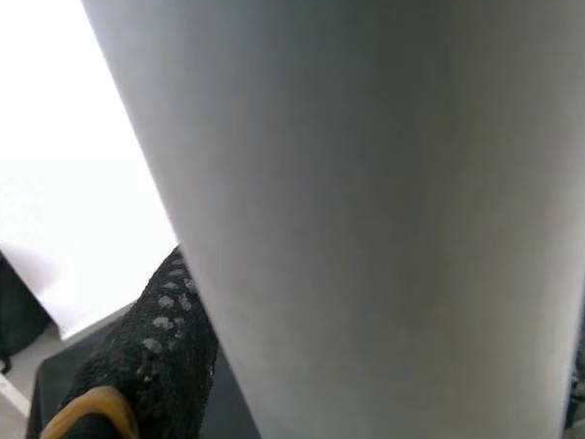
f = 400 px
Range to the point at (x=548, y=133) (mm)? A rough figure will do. ~46 mm.
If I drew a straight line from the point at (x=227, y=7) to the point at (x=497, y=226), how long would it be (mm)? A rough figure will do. ~41 mm.
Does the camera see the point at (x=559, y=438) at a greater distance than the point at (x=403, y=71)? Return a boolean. True
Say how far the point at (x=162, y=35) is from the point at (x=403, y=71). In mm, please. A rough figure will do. ~30 mm.
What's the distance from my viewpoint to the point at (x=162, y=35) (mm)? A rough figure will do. ~49 mm.
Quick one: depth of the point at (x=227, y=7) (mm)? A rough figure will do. ~43 mm.
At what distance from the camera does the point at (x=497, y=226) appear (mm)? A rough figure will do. ~50 mm.
